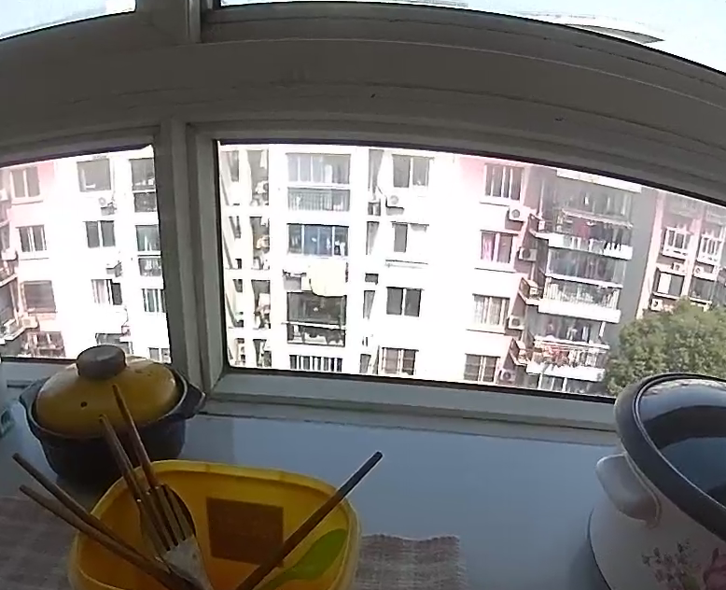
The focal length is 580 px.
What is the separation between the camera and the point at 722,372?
2.246ft

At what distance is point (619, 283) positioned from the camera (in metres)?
0.655

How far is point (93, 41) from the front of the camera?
20.51 inches

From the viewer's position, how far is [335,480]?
54.3 cm

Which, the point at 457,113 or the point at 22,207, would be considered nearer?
the point at 457,113

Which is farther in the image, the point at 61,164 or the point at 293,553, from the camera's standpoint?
the point at 61,164

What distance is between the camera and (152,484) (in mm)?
302

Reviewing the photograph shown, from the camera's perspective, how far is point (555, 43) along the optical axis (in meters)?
0.555

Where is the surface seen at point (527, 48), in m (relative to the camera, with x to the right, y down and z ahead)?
(0.177, -0.266, 0.553)

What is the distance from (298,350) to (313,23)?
384 millimetres

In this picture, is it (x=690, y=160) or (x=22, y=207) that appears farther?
(x=22, y=207)

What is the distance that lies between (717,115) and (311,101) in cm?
42.9

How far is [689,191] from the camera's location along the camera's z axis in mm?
588

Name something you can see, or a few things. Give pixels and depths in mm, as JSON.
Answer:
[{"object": "metal fork", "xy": [176, 534], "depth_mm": 293}, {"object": "green spoon", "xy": [312, 557], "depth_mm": 300}]

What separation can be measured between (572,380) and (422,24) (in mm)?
454

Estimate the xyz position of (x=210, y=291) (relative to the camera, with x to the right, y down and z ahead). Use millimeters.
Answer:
(-172, -6, 643)

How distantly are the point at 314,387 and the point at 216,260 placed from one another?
0.623ft

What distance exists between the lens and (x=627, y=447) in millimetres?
375
